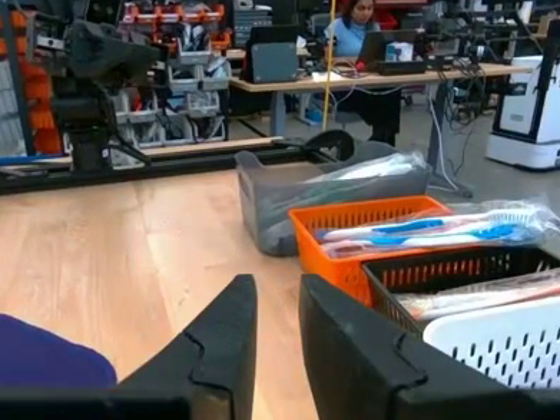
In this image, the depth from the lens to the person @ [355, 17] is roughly 3.2 m.
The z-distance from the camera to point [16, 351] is 0.3 m.
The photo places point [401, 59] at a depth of 2.8 m.
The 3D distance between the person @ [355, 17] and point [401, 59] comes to 0.6 m.
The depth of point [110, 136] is 0.7 m.
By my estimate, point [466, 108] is 3.5 m from the camera.
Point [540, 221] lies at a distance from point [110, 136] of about 0.6 m.
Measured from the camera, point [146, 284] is 0.4 m away.
